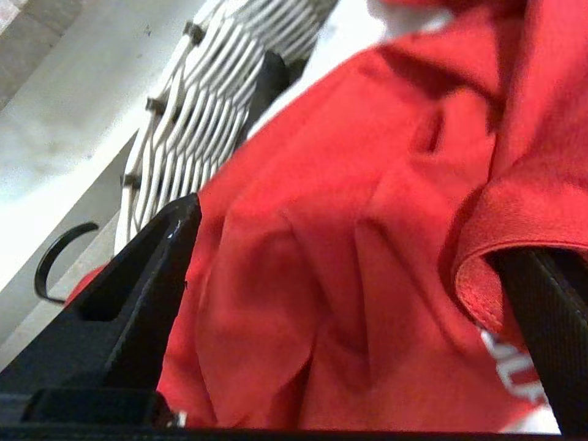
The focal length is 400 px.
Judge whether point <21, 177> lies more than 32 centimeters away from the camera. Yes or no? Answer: yes
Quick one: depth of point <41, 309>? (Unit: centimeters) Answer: approx. 58 centimeters
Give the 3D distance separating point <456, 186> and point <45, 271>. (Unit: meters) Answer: approx. 0.56 meters
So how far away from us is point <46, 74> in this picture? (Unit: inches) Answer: approx. 14 inches
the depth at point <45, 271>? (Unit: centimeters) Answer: approx. 54 centimeters
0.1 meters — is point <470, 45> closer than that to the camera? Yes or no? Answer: no
